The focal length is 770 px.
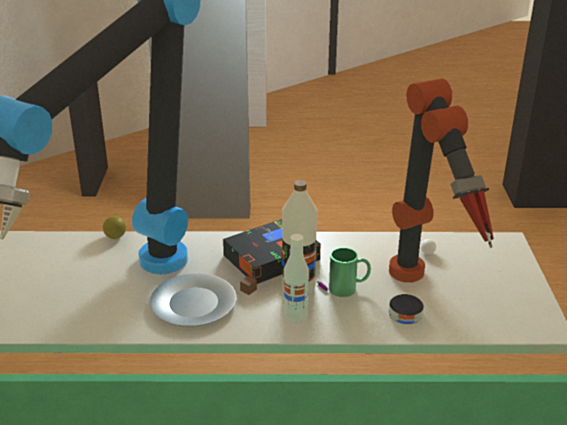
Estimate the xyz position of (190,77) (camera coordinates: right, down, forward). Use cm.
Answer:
(-38.9, -56.3, 321.7)

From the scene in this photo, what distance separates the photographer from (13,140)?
154.5 centimetres

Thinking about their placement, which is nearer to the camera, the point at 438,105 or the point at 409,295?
the point at 438,105

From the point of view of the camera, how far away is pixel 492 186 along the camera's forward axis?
3.850m

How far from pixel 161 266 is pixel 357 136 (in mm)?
2457

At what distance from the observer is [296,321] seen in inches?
75.15

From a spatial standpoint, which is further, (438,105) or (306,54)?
(306,54)

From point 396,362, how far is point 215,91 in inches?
53.04

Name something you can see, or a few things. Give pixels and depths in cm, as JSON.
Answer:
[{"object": "ball", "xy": [114, 227], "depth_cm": 218.9}, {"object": "mug", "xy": [345, 272], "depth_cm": 195.8}]

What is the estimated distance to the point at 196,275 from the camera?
6.731 ft

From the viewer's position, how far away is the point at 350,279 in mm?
1974

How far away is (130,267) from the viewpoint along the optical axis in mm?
2108

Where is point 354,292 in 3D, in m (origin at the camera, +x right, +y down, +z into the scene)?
(0.186, 0.209, 2.015)

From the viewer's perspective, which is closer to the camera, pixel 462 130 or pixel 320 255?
pixel 462 130

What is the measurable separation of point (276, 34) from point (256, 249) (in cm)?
290.9

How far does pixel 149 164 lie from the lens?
1985 millimetres

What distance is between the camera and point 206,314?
75.82 inches

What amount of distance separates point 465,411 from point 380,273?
63.2cm
